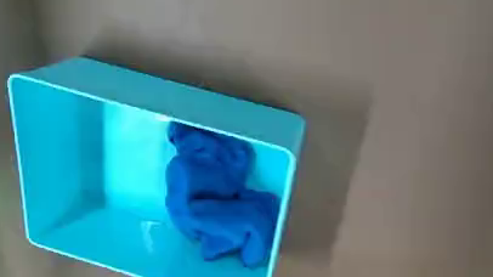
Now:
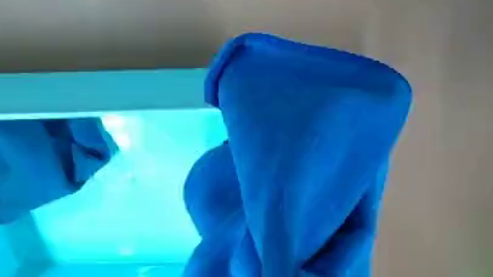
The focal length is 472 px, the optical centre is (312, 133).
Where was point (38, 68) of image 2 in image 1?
[142, 67]
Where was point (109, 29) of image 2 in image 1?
[198, 56]
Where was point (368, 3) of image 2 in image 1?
[377, 89]
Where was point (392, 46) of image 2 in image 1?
[387, 123]
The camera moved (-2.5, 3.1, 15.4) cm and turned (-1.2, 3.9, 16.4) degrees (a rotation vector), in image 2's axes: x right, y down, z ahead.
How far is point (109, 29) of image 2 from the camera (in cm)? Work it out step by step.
Match in image 1: (198, 56)
Lens distortion: small
With the camera's turn undone = (198, 56) rotated by (1.2, -3.9, -16.4) degrees = (144, 85)
Shift in y = 85 − 29 = 56 px
Pixels from centre = 85 − 133 = -48 px
Depth = (focal length × move down − pixels from centre × move ahead) / shift = (472 × 3.1 − (-48) × 15.4) / 56 = (1463.2 − (-739.2)) / 56 = 2202.4 / 56 = 39.3 cm
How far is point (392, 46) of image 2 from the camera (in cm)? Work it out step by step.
Match in image 1: (387, 123)
Lens distortion: small
With the camera's turn undone = (387, 123) rotated by (1.2, -3.9, -16.4) degrees = (348, 97)
Shift in y = 97 − 46 = 51 px
Pixels from centre = 97 − 133 = -36 px
Depth = (focal length × move down − pixels from centre × move ahead) / shift = (472 × 3.1 − (-36) × 15.4) / 51 = (1463.2 − (-554.4)) / 51 = 2017.6 / 51 = 39.6 cm
